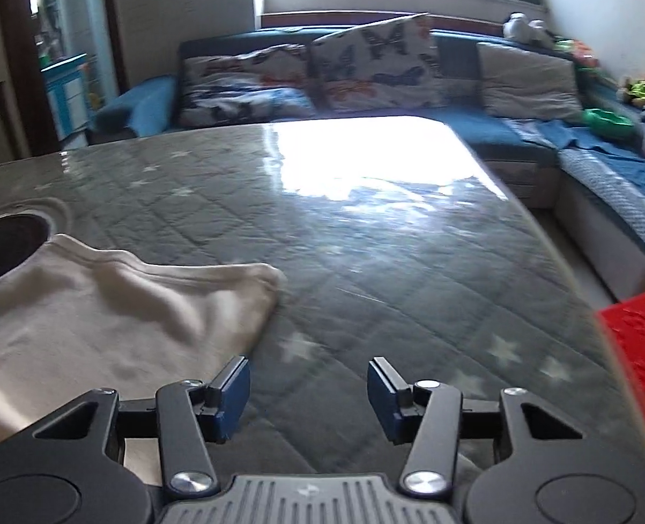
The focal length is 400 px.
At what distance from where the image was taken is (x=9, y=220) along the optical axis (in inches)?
15.46

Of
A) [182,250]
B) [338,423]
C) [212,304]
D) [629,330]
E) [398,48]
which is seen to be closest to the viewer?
[338,423]

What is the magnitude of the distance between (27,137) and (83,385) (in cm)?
276.8

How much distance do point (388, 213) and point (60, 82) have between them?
344.9 cm

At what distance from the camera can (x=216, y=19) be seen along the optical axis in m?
1.778

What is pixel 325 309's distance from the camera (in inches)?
10.25

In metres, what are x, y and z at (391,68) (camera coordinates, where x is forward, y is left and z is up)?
(1.742, -0.336, 0.930)

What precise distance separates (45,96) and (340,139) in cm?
265.5

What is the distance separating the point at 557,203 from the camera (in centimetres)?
149.6

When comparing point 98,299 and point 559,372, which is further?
point 98,299

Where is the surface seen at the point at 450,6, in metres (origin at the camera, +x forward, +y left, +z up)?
(2.244, -0.902, 1.768)

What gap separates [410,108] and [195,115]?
0.991 meters

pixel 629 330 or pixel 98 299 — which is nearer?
pixel 98 299

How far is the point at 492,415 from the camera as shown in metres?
0.085

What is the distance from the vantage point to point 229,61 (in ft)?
5.605

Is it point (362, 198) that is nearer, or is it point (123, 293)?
point (123, 293)

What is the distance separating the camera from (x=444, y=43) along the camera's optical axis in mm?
1790

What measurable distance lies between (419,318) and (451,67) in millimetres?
2015

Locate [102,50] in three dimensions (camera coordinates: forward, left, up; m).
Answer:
(3.449, 2.399, 2.362)

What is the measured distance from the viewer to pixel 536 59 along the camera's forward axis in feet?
5.610

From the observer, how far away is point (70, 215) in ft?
1.257

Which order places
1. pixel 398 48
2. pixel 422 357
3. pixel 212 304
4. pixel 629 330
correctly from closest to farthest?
1. pixel 422 357
2. pixel 212 304
3. pixel 629 330
4. pixel 398 48

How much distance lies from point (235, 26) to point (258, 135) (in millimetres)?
1710
